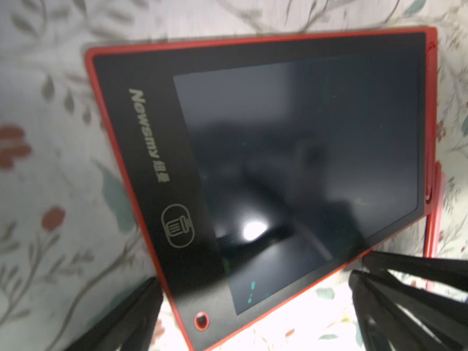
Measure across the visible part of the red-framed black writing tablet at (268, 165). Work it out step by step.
Actual size ≈ 13.9 cm
Edges: (260, 37), (278, 305)
Apparent size = sqrt((278 - 260)^2 + (305 - 37)^2) = 269 px
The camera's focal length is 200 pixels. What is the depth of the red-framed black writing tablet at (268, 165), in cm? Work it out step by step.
Distance from the camera = focal length * actual size / apparent size = 200 * 13.9 / 269 = 10.3 cm
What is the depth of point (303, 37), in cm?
10.4
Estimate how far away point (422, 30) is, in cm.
14.1
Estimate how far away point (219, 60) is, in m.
0.088
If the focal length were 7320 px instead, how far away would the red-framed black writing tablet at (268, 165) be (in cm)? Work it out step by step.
Distance from the camera = focal length * actual size / apparent size = 7320 * 13.9 / 269 = 378.2 cm
